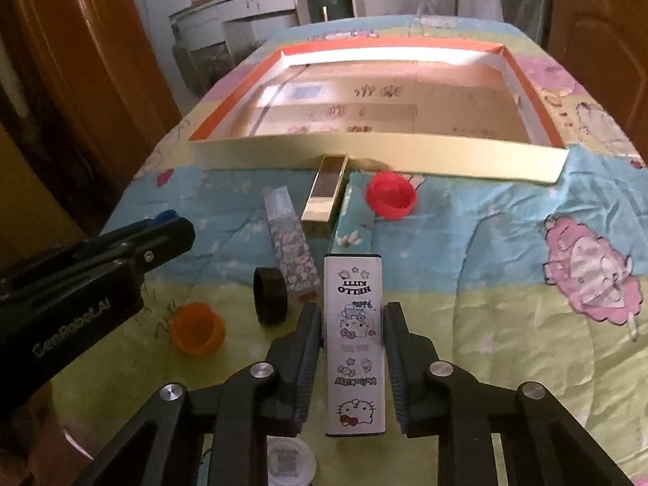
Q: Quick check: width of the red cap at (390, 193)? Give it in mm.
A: 31mm
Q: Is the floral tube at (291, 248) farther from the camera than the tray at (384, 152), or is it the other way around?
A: the tray
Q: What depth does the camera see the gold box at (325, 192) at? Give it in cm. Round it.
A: 19cm
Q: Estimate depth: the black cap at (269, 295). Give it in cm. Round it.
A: 14cm
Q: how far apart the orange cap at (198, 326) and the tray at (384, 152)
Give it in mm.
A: 160mm
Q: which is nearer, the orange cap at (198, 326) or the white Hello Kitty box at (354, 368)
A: the white Hello Kitty box
